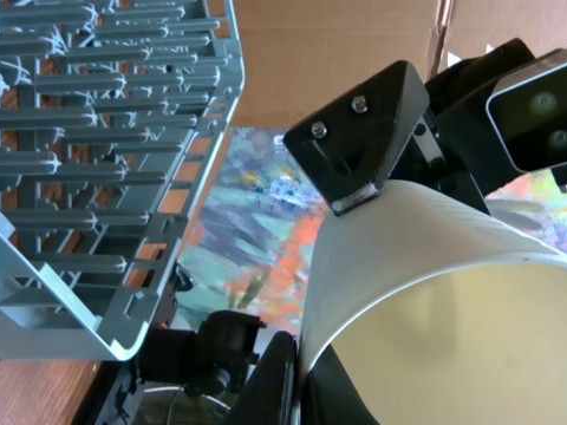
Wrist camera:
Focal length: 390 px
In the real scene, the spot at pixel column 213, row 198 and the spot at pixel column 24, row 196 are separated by 79.0 centimeters, point to point.
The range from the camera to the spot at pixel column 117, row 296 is 34.2 centimeters.
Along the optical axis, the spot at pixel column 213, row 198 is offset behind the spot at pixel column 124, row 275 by 75.5 centimeters.
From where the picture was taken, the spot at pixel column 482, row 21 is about 64.9 centimeters away.
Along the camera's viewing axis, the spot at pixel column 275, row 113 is 81.0 centimeters out.
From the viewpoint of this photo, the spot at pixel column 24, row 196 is 32.5 centimeters away.
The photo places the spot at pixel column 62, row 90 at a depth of 32.4 centimeters.
